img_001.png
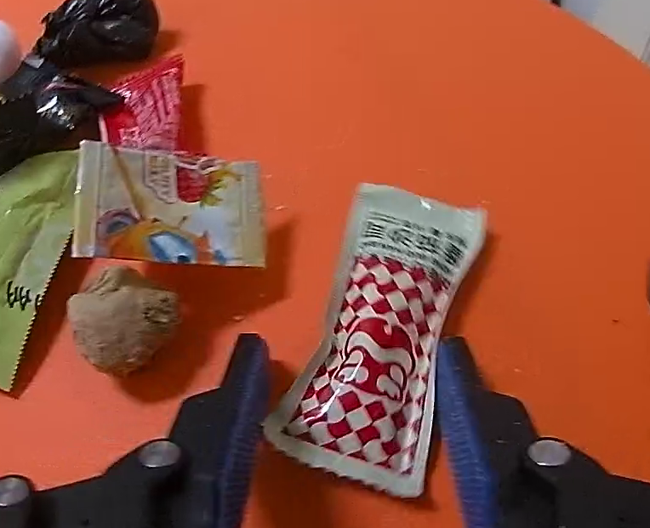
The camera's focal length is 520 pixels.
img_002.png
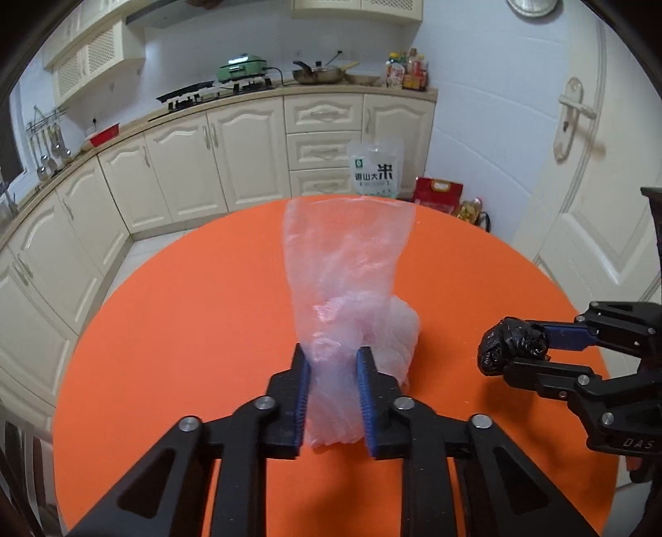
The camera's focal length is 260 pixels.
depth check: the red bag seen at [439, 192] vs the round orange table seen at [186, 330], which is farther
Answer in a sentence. My answer is the red bag.
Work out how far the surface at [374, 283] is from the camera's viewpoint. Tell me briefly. Somewhere near 127 millimeters.
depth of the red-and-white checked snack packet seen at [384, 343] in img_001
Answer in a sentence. I'd say 137 millimeters.
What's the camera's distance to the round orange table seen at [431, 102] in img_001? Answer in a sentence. It's 207 millimeters away.
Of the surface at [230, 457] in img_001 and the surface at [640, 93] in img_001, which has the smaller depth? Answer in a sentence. The surface at [230, 457] in img_001 is nearer the lens.
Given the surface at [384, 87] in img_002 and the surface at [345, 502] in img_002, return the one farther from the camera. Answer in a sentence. It would be the surface at [384, 87] in img_002.
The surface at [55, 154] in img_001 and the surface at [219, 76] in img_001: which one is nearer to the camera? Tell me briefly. The surface at [55, 154] in img_001, it seems.
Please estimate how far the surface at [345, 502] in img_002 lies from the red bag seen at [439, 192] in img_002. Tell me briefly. Roughly 1193 millimeters in a straight line.
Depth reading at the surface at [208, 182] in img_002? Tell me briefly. Approximately 1364 millimeters.
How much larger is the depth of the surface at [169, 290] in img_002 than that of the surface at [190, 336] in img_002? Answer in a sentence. The surface at [169, 290] in img_002 is farther by 37 millimeters.
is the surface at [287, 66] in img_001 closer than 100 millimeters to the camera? No.
